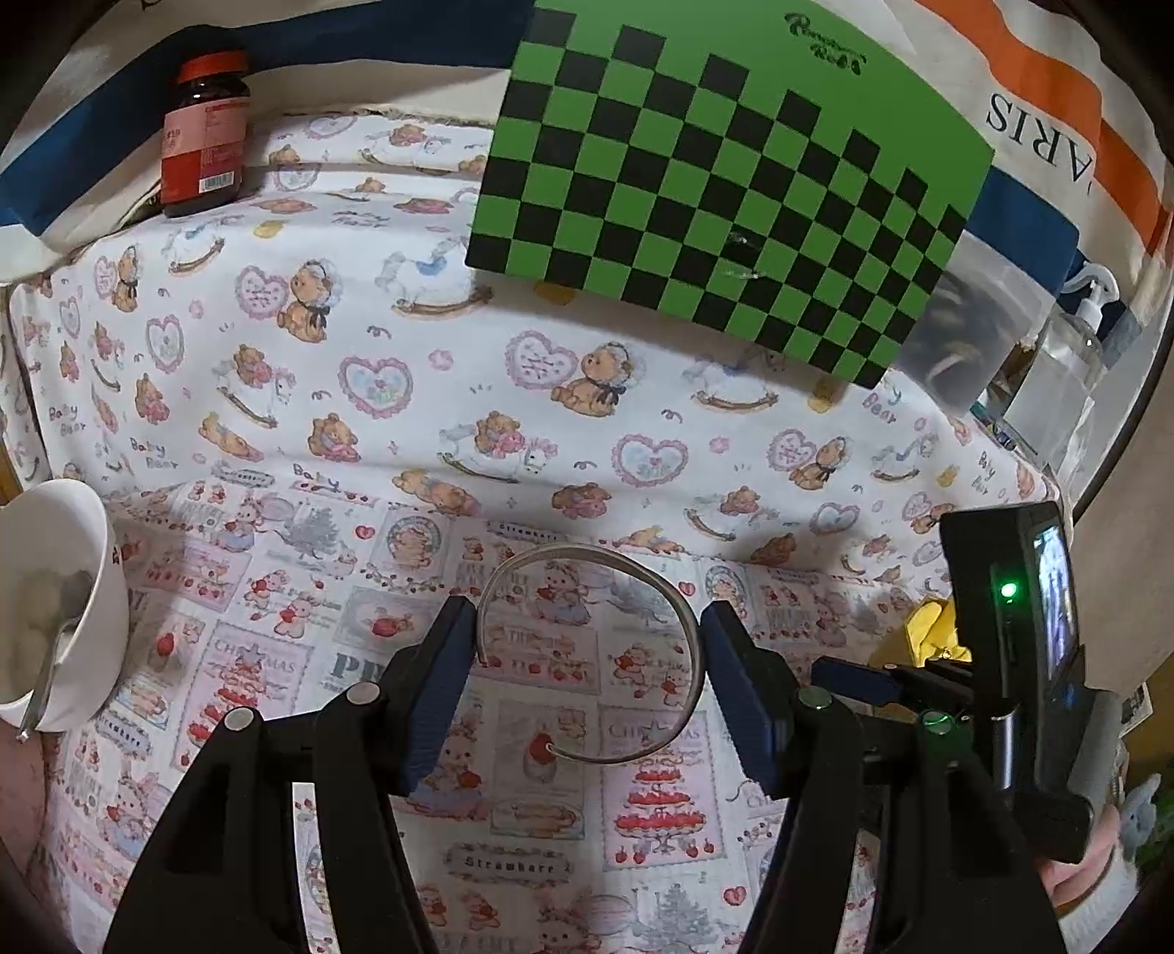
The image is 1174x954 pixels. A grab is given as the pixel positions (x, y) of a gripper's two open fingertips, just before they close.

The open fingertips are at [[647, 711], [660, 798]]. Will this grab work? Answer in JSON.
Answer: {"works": true}

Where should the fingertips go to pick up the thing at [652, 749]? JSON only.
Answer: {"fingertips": [[616, 727], [641, 788]]}

